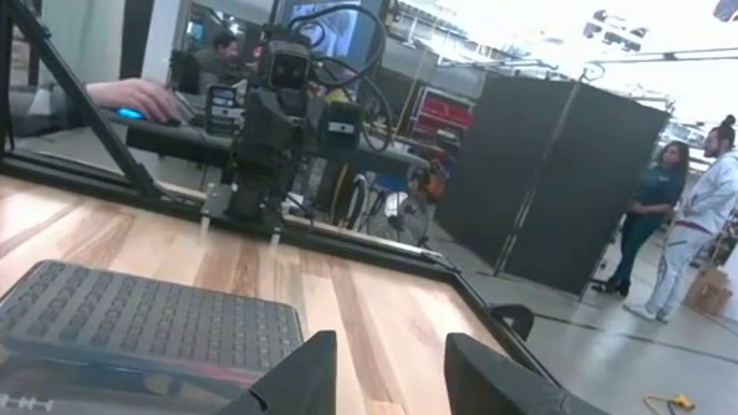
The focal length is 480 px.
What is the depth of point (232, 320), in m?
0.368
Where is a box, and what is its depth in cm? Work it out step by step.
Location: (707, 295)
Edge pixels: (701, 310), (721, 271)
Apparent size = sqrt((721 - 701)^2 + (310 - 271)^2) = 44 px
Physical size ≈ 42.6 cm
Depth = focal length * physical size / apparent size = 480 * 42.6 / 44 = 464.7 cm
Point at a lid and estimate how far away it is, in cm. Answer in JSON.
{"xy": [92, 336], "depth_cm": 29.8}
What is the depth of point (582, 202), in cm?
415.1
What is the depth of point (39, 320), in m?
0.293
